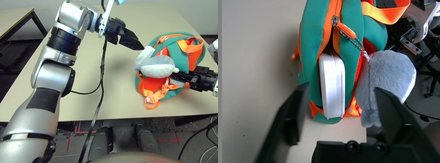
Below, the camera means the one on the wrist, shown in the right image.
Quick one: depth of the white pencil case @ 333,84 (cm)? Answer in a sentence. The z-distance from the camera to the white pencil case @ 333,84 is 17.3 centimeters.
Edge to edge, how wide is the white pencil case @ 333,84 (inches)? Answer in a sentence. The width of the white pencil case @ 333,84 is 1.3 inches.
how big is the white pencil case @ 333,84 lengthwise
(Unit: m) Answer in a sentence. At its longest, the white pencil case @ 333,84 measures roughly 0.100 meters.
